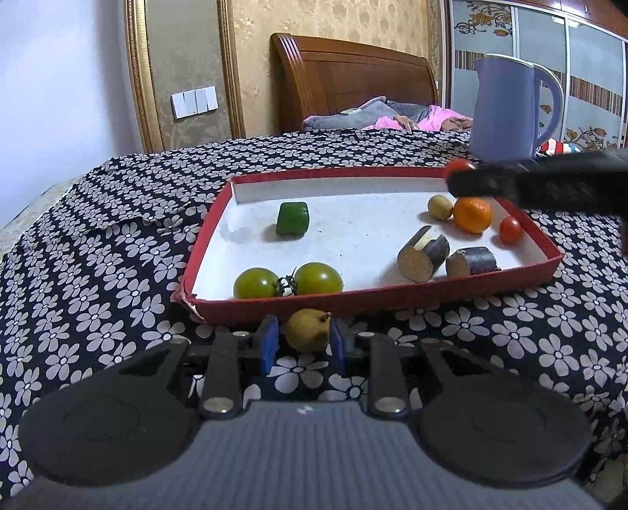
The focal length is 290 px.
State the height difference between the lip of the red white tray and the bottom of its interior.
3.1 cm
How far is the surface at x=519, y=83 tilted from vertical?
2°
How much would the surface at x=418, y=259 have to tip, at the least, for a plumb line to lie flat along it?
4°
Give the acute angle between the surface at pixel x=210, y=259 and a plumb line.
25°
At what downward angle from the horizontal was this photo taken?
37°
